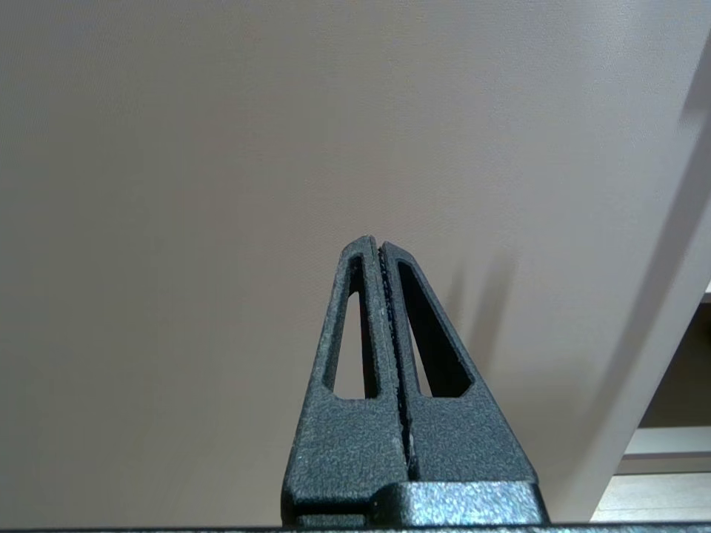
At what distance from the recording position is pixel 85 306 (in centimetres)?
45.1

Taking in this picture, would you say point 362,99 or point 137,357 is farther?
point 137,357

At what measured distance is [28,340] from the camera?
46.8 centimetres

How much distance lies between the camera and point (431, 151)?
39.5 cm

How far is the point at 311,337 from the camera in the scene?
19.51 inches

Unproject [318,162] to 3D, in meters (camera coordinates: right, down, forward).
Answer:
(-0.031, -0.085, 0.392)

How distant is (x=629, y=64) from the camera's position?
0.37 m

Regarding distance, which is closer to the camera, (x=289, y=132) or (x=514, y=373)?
(x=289, y=132)

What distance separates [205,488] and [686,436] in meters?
0.82

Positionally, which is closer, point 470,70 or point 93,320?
point 470,70

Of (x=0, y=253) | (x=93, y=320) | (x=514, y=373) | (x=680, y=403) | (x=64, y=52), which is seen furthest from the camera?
(x=680, y=403)

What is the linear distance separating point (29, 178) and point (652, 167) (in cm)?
52.0

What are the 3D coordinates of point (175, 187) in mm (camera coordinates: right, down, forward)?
(-149, -65, 393)

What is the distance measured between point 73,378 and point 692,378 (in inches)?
41.97

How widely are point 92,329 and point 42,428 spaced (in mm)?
179

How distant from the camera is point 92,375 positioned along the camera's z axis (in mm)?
501

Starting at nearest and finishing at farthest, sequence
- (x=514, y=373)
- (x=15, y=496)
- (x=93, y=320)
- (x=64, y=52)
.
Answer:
(x=64, y=52)
(x=93, y=320)
(x=514, y=373)
(x=15, y=496)

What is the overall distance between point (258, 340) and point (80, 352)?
18.5 cm

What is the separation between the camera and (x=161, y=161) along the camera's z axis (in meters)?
0.38

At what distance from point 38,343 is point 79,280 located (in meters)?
0.10

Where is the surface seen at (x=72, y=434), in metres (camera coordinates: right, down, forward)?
(-0.336, 0.199, 0.548)

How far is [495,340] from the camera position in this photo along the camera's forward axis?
0.52 m

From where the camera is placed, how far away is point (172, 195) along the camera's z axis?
0.40 meters
